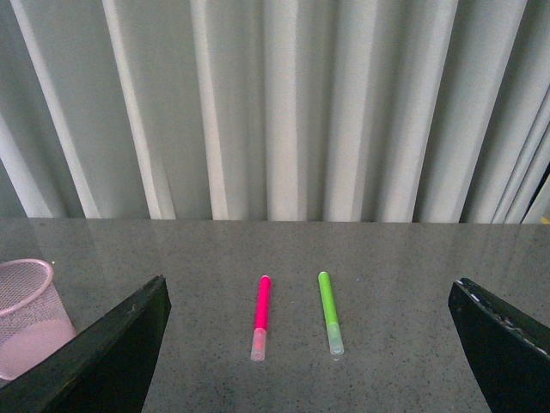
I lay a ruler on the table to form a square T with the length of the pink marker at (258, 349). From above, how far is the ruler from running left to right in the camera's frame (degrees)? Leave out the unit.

2

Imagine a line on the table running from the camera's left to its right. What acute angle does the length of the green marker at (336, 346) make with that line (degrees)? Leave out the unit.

89

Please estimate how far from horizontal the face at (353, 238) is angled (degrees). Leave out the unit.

0

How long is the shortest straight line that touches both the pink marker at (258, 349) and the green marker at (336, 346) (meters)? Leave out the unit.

0.07

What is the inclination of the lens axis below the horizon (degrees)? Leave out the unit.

28

